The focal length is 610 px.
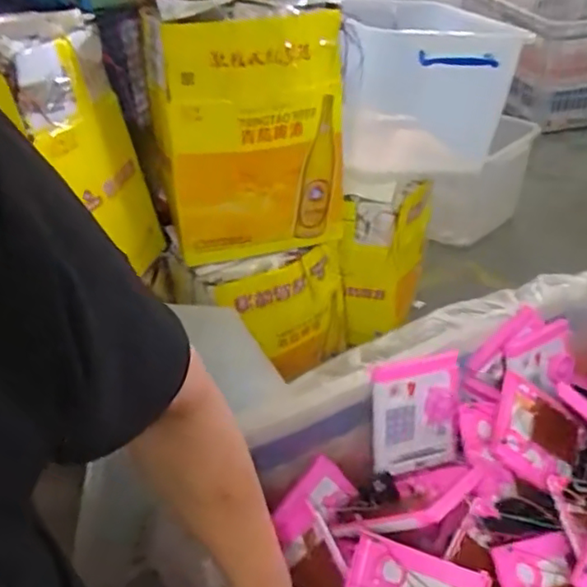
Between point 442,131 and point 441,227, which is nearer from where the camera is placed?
point 442,131

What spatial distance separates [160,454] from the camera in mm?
449

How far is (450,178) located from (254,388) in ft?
3.773

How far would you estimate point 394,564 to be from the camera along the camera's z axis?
0.636m

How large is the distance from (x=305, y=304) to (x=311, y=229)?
5.55 inches

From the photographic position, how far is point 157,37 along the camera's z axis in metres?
0.919

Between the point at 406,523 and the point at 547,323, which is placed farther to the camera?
the point at 547,323

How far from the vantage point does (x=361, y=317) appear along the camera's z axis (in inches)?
56.08

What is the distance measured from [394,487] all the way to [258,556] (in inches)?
14.93

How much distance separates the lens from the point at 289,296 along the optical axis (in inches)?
44.84

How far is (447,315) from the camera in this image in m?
0.925

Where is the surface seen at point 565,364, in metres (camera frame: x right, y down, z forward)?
(0.406, 0.105, 0.923)

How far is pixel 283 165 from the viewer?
3.369 ft

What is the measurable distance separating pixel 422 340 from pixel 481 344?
8.5cm

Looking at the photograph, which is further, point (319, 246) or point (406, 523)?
point (319, 246)

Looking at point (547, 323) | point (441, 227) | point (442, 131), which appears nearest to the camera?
point (547, 323)

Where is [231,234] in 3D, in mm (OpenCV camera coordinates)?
(-109, -105, 1069)

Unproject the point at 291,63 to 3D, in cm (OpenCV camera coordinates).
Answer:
(-0.4, -35.0, 91.8)

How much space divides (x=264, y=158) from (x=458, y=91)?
73.2cm

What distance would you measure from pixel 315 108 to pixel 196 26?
226 millimetres

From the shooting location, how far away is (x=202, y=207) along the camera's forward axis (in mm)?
1036

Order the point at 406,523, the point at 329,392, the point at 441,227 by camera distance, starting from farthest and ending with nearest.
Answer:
the point at 441,227 → the point at 329,392 → the point at 406,523

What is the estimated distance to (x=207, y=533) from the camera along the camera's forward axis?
0.481 meters
